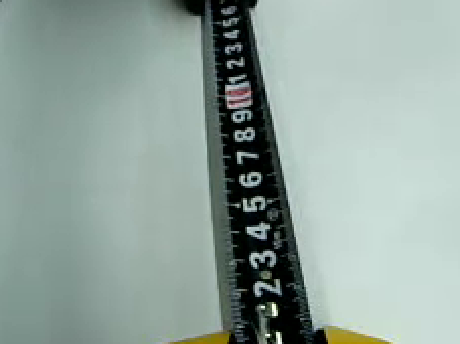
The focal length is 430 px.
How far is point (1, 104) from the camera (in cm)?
19.0
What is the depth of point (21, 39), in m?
0.220
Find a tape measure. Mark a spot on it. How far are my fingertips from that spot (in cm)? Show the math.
Where the fingertips would meet: at (288, 315), depth ≈ 12.5 cm
Tape measure: at (268, 314), depth ≈ 11.8 cm
Ahead = object depth − fingertip depth = 11.8 − 12.5 = -0.7 cm
Right of the fingertips ≈ -0.6 cm
Down from the fingertips ≈ -0.4 cm
Distance = √(ahead² + right² + down²) = √((-0.7)² + (-0.6)² + (-0.4)²) = 1.0 cm
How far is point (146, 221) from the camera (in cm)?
14.9
